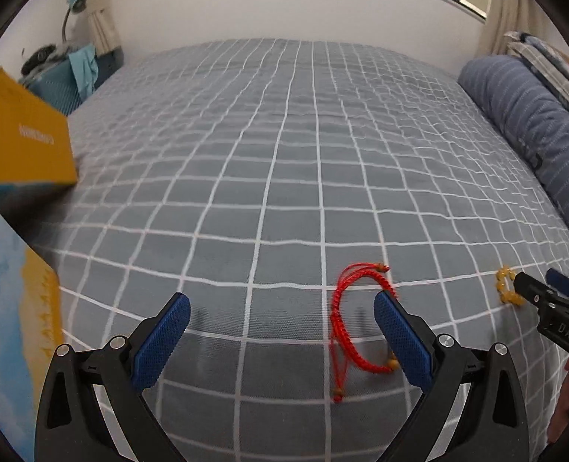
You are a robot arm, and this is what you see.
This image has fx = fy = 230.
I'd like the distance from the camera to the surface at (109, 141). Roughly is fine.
30 cm

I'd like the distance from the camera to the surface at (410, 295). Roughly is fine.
14 cm

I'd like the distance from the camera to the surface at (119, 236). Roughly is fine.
17 cm

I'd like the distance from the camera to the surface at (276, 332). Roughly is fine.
13 cm

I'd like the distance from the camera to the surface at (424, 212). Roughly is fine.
20 cm

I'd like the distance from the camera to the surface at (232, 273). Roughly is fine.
15 cm

